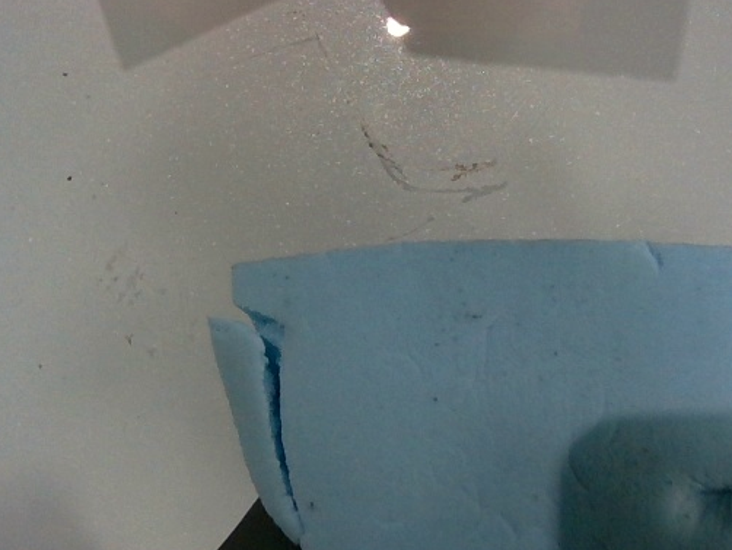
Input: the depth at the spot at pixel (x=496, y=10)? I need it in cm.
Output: 13.3 centimeters.
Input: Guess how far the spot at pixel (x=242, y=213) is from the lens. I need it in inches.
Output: 5.9 inches.
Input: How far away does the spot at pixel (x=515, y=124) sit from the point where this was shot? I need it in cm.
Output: 13.2 centimeters.
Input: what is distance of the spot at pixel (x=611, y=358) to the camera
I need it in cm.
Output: 6.4 centimeters.
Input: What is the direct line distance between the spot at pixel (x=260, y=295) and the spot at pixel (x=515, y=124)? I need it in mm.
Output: 85 millimeters.
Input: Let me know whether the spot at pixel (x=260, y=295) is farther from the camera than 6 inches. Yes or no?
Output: No.
